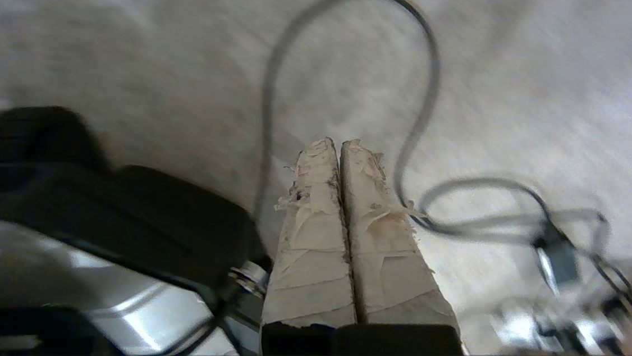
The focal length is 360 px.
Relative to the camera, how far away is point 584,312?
725mm

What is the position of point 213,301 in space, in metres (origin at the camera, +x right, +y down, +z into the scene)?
(-0.092, 0.110, 0.321)

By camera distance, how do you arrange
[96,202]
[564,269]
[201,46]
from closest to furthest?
[96,202] < [201,46] < [564,269]

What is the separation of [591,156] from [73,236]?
0.629 m

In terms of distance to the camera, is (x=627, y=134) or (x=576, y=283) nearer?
(x=627, y=134)

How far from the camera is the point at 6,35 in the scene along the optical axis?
398mm

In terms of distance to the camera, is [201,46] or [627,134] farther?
[627,134]

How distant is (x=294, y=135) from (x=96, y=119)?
0.259m

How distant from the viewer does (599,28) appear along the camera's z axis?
1.373 feet

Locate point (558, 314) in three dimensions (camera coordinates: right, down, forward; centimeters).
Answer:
(48.2, 27.2, 72.7)

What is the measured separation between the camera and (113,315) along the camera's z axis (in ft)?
0.958

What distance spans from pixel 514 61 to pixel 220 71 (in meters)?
0.354

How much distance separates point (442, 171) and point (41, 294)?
18.69 inches

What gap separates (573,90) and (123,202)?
1.747 ft

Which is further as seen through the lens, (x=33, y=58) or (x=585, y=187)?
(x=585, y=187)

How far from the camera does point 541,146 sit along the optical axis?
0.503 metres

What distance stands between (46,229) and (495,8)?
1.564ft

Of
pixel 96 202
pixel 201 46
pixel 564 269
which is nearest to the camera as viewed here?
pixel 96 202

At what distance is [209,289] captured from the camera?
31.6cm

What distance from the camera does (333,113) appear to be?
1.525 feet

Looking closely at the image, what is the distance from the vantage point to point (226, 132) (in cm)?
47.7

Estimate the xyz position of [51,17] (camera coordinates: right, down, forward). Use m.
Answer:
(-0.296, -0.180, 0.390)

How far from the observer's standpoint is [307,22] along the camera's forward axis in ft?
1.324
